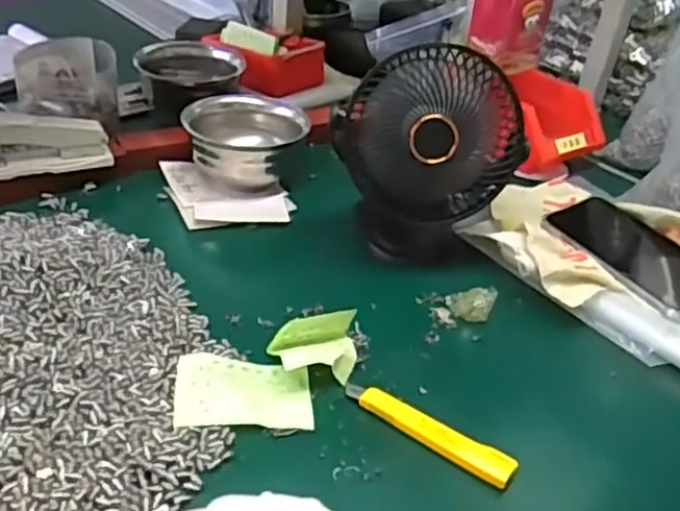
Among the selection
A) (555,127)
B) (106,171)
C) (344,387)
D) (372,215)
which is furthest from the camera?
(555,127)

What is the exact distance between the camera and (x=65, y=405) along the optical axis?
450mm

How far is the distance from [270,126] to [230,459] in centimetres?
39.5

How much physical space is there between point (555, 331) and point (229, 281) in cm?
35.5

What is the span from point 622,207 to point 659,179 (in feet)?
0.162

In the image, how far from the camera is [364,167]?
0.623m

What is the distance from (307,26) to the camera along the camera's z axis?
3.510 feet

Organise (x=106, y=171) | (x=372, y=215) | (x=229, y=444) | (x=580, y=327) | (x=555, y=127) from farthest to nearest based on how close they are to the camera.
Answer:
1. (x=555, y=127)
2. (x=106, y=171)
3. (x=372, y=215)
4. (x=580, y=327)
5. (x=229, y=444)

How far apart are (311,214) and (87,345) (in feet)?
0.986

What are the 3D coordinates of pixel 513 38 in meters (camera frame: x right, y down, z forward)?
(0.175, -0.217, 0.711)

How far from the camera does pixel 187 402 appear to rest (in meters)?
0.462

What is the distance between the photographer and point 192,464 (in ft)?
1.391

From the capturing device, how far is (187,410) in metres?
0.458

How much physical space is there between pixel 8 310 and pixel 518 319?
399 mm

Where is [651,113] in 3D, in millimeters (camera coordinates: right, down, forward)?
(364, -165, 816)

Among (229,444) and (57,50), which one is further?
(57,50)

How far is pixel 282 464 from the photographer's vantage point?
436 mm

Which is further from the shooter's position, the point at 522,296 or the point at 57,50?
the point at 57,50

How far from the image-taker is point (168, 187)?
0.700 meters

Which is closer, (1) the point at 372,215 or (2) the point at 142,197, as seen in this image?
(1) the point at 372,215

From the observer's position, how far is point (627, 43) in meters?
0.962

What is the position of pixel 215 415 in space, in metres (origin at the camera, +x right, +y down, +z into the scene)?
(-0.084, 0.107, 0.459)

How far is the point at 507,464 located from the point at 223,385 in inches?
7.84
